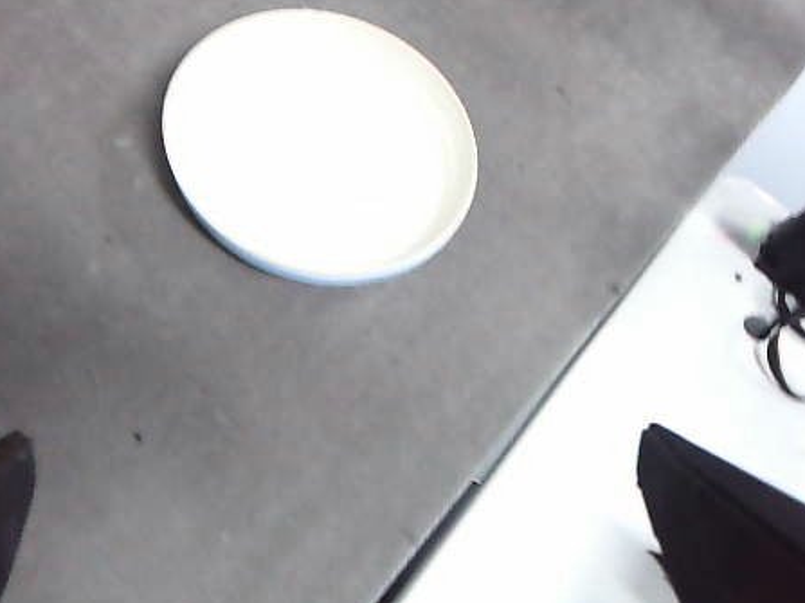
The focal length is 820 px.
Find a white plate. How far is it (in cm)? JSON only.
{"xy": [323, 155], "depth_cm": 53.9}
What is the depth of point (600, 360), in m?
0.53
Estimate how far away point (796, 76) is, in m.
0.67
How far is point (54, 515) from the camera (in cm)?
42.3
